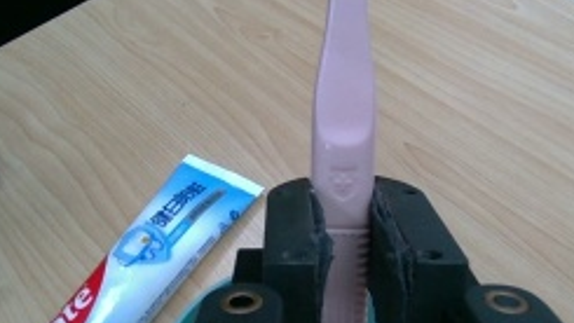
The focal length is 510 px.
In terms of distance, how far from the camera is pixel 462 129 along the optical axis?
0.337m

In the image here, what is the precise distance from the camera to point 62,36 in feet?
1.474

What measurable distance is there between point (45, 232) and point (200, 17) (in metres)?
0.222

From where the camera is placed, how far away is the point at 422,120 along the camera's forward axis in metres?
0.345

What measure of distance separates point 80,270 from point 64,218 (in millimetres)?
43

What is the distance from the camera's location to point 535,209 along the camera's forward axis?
29.4 cm

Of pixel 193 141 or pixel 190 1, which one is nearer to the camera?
pixel 193 141

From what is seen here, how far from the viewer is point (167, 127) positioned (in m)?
0.367

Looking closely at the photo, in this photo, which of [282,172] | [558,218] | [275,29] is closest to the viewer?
[558,218]

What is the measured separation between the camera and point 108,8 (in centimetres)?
46.8

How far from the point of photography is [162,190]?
31.1 centimetres

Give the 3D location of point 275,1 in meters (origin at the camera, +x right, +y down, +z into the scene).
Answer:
(-0.010, -0.137, 0.446)

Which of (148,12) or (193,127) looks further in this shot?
(148,12)

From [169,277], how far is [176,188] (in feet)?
0.204

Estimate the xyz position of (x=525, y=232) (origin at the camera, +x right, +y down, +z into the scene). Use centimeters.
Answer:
(13.6, 4.1, 28.5)

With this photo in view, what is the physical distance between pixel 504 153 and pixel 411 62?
10.2 cm

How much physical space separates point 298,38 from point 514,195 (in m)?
0.206

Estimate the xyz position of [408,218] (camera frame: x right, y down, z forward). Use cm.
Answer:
(2.0, 1.0, 8.5)

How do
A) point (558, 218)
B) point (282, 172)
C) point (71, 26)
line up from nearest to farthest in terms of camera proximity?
point (558, 218) → point (282, 172) → point (71, 26)

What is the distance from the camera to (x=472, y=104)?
0.350 meters

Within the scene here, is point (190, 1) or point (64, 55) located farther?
point (190, 1)

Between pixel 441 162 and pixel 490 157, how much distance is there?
0.102ft

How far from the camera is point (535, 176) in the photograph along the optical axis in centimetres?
30.8
